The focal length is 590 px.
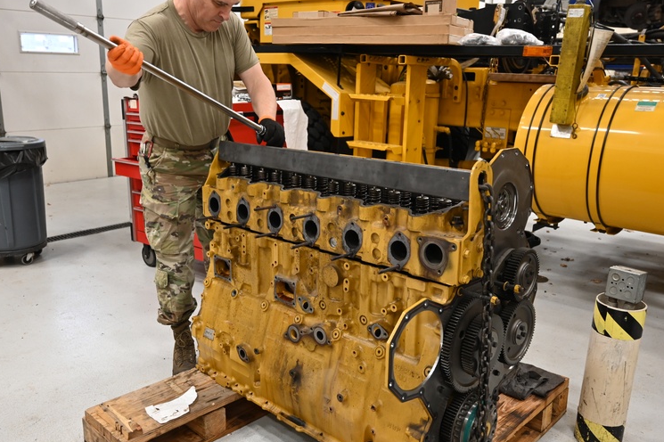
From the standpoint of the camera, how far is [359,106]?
185 inches

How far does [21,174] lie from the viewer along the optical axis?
4278mm

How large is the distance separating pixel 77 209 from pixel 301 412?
16.2ft

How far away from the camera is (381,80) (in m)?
5.00

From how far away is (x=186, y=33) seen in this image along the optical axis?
8.38 feet

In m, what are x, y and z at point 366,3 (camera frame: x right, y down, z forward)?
(0.29, -1.81, 4.98)

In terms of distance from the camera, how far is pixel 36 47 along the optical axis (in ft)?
24.1

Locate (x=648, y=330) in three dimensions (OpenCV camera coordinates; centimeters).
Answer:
(196, 68, 372)

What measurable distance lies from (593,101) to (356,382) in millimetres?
2573

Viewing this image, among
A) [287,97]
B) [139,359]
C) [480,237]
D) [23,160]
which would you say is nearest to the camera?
[480,237]

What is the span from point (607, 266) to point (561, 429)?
264 centimetres

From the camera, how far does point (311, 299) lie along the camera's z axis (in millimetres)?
2171

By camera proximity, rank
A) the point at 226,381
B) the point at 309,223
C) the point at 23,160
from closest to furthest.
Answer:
the point at 309,223 → the point at 226,381 → the point at 23,160

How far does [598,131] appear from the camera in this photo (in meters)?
3.52

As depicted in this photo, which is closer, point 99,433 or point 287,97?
point 99,433

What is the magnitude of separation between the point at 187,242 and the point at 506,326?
1.52 metres

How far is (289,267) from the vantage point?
2.25m

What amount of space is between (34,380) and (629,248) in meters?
4.93

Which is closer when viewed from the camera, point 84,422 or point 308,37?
point 84,422

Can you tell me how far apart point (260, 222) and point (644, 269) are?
12.3ft

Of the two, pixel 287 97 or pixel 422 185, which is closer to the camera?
pixel 422 185

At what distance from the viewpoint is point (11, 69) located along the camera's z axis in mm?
7136

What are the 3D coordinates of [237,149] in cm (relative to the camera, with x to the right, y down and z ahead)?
(-38, -29, 241)
